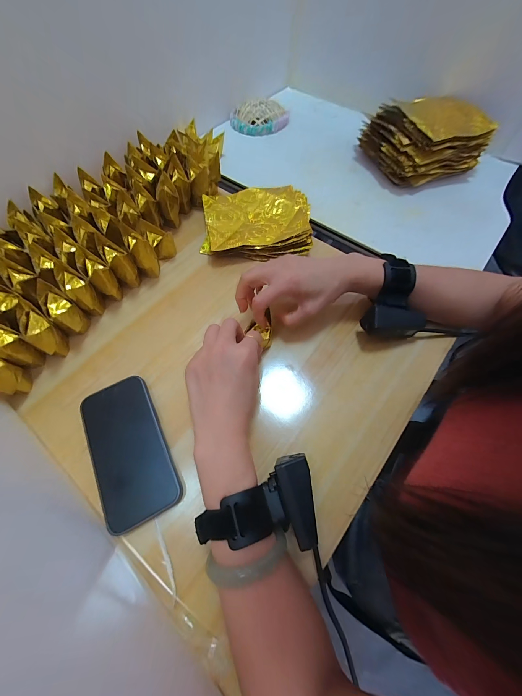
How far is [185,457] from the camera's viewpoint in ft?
0.898

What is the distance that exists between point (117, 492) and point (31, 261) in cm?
31.8

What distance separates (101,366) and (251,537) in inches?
10.22

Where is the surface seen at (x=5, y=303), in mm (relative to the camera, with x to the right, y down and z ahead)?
(-316, -55, 319)

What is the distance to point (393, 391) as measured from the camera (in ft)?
0.995

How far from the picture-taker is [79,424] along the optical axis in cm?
28.8

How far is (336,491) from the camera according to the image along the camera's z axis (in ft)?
0.845

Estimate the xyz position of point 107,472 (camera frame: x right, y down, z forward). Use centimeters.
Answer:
(-16.0, 13.0, 26.8)

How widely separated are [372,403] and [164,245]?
0.360 m

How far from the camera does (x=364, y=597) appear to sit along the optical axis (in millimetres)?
325

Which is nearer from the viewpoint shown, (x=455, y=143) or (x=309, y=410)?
(x=309, y=410)

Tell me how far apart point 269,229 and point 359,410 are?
0.290 meters

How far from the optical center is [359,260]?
1.024 feet

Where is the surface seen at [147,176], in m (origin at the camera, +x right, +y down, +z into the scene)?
(-0.192, -0.290, 0.438)

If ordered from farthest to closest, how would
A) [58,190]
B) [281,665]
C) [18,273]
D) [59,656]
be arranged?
1. [58,190]
2. [18,273]
3. [59,656]
4. [281,665]

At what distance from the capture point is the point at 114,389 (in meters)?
0.301

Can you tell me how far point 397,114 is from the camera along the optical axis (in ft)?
1.412

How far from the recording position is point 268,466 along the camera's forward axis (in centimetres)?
27.3

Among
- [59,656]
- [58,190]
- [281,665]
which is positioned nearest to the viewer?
[281,665]

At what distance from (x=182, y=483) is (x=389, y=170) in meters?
0.566

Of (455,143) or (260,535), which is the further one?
(455,143)

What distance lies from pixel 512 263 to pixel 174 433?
1.025 m

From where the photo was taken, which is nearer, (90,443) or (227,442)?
(227,442)
